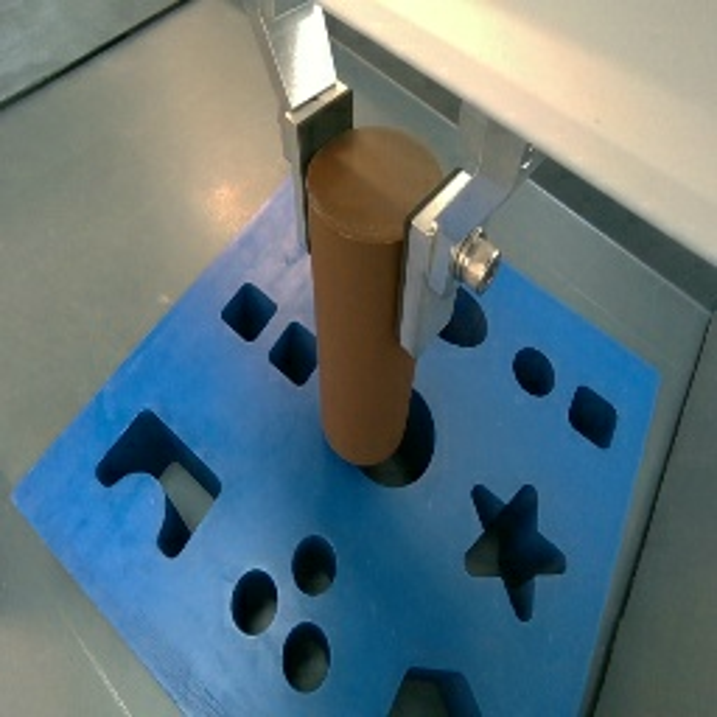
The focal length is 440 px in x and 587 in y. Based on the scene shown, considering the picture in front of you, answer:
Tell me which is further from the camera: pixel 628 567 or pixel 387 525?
pixel 628 567

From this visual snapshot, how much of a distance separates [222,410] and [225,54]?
31.4 cm

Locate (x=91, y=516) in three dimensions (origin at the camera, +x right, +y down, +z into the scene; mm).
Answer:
(-111, 51, 186)

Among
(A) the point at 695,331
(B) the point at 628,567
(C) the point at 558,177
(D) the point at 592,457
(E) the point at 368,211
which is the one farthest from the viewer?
(C) the point at 558,177

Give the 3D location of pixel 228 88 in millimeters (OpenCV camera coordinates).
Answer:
(-110, -182, 390)

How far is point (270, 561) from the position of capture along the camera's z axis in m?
0.18

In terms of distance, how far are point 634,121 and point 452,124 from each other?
0.36m

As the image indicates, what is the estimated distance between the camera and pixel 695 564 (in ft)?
0.72

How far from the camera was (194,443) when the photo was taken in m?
0.20

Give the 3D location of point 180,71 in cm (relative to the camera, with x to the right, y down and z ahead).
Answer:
(-15.5, -19.6, 39.5)

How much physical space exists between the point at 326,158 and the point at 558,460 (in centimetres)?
15.8

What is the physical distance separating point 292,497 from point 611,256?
0.29m

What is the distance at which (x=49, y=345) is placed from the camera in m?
0.28

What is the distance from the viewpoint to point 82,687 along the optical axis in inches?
8.00

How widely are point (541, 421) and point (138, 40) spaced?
0.43 m

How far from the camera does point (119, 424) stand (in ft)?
0.67

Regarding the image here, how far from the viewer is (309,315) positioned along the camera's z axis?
23.5 centimetres

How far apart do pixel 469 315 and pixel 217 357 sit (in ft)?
0.47

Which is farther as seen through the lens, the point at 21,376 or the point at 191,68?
the point at 191,68

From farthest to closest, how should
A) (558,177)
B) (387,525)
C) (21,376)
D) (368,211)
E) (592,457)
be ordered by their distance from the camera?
1. (558,177)
2. (21,376)
3. (592,457)
4. (387,525)
5. (368,211)

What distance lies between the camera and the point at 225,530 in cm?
18.7

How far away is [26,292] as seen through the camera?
0.29m

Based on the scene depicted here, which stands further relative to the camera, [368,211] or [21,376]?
[21,376]
